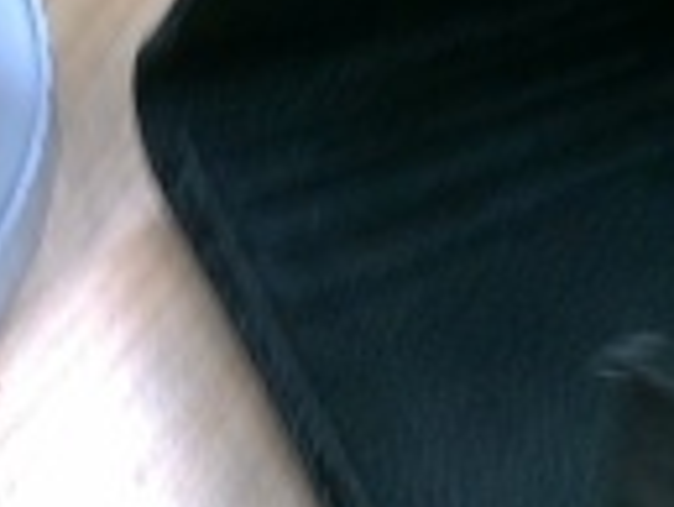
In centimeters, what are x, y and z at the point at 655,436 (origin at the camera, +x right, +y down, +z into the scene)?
(2.6, 1.5, 9.7)

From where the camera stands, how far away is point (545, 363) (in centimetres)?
17.9

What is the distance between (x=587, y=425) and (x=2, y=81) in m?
0.111

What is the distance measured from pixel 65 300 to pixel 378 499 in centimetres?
6.2

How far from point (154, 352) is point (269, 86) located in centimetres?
4.9

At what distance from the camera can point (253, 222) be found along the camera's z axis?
0.181 metres

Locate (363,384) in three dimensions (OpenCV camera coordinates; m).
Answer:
(0.003, 0.020, 0.170)

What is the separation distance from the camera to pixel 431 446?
16.7 centimetres

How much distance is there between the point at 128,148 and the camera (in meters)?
0.205

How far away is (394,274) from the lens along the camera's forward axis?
181 millimetres

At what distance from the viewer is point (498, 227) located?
190 mm

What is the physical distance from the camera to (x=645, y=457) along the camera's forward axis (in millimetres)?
98

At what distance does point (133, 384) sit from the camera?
17.9 centimetres

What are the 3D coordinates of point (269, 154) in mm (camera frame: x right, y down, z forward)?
(-12, -16, 188)

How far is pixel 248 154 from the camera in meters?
0.187
